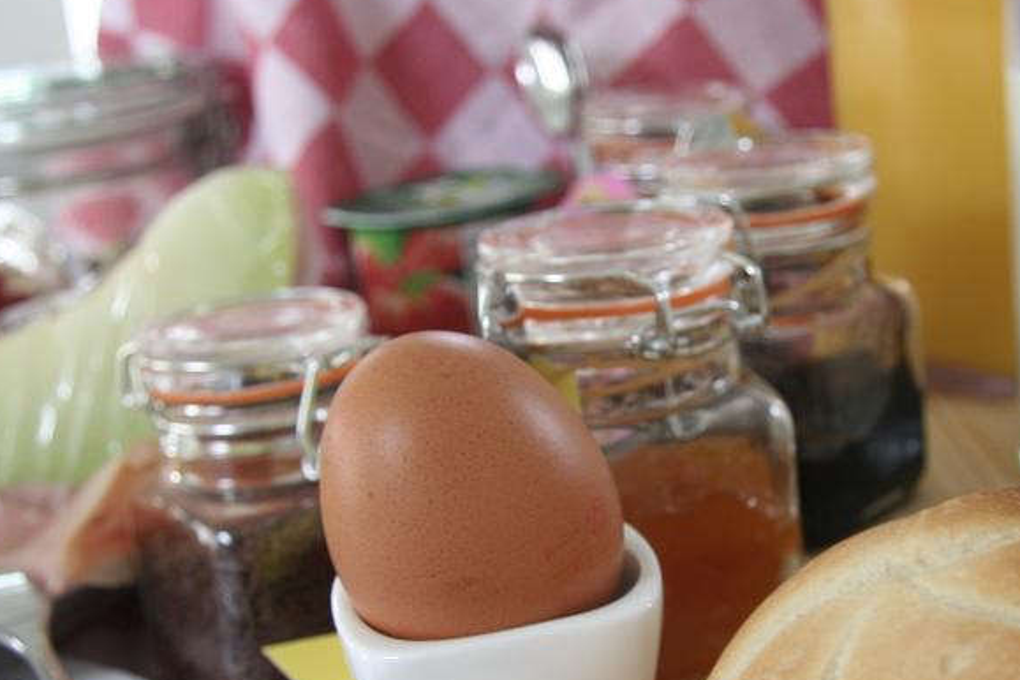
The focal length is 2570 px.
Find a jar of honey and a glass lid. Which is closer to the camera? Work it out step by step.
Jar of honey: at (661, 395), depth ≈ 47.0 cm
Glass lid: at (39, 117), depth ≈ 66.5 cm
Comparison: 47.0 < 66.5
Answer: jar of honey
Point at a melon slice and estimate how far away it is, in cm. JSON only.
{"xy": [30, 363], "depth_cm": 59.4}
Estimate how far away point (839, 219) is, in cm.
51.4
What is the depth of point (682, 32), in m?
0.69
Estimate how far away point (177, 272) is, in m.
0.60
